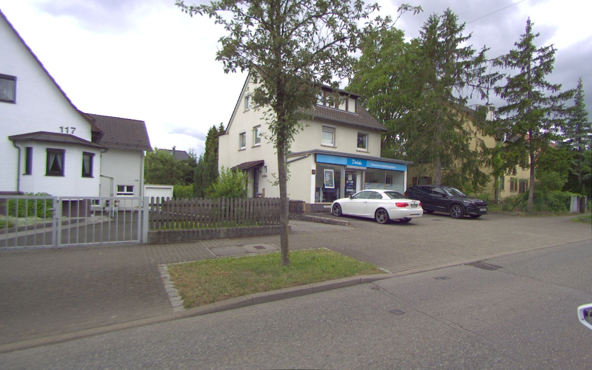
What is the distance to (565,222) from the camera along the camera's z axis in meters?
14.7

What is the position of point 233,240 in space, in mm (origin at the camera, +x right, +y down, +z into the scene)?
(-1758, 1381, 8193)

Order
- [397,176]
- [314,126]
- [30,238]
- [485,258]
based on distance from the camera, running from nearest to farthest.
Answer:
[485,258] < [30,238] < [314,126] < [397,176]

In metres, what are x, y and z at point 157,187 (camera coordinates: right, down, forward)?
(-15.32, 0.08, 33.06)

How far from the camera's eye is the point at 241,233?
8.84 metres

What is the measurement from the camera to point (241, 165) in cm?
1970

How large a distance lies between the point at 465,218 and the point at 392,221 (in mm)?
4819

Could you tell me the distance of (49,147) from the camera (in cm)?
1365

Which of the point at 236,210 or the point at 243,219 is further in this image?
the point at 236,210

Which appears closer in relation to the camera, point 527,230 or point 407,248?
point 407,248

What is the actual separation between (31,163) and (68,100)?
16.5ft

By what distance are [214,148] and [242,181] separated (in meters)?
20.4

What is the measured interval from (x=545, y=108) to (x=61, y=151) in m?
27.6

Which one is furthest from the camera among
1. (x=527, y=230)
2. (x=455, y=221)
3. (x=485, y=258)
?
(x=455, y=221)

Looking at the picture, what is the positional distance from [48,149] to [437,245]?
16.3 m

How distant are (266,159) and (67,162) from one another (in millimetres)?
10239

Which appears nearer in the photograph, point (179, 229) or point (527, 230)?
point (179, 229)

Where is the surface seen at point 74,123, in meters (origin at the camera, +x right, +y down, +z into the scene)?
(-10.72, -2.91, 14.54)

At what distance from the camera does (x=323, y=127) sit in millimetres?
19878

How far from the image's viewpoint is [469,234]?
10.3 m

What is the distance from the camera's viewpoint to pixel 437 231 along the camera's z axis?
34.9 feet

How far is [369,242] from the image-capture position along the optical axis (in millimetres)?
8562

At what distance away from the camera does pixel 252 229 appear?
8995mm
